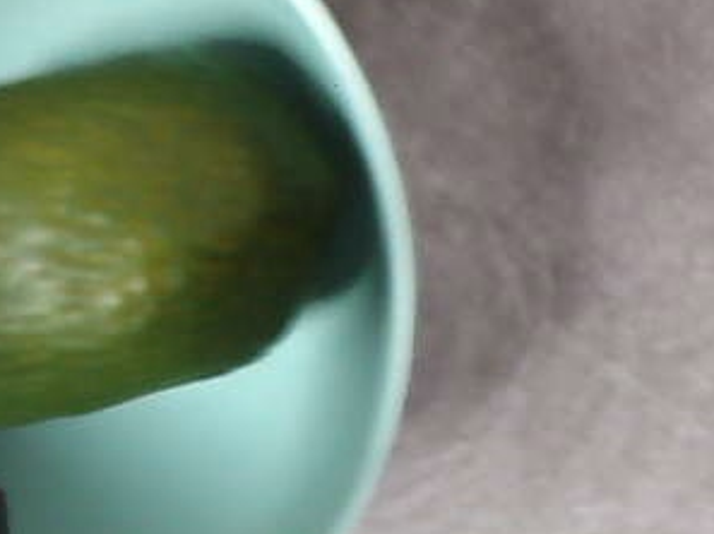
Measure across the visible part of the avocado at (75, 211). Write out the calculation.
Physical size ≈ 4.6 cm
Edges: (39, 76), (127, 401)
Size in pixels = sqrt((127 - 39)^2 + (401 - 76)^2) = 337 px
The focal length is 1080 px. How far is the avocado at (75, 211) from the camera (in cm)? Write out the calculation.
Distance = focal length * physical size / size in pixels = 1080 * 4.6 / 337 = 14.7 cm
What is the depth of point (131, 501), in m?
0.179
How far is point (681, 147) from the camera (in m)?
0.175
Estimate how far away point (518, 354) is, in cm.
18.3
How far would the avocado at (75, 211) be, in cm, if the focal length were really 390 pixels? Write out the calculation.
Distance = focal length * physical size / size in pixels = 390 * 4.6 / 337 = 5.3 cm
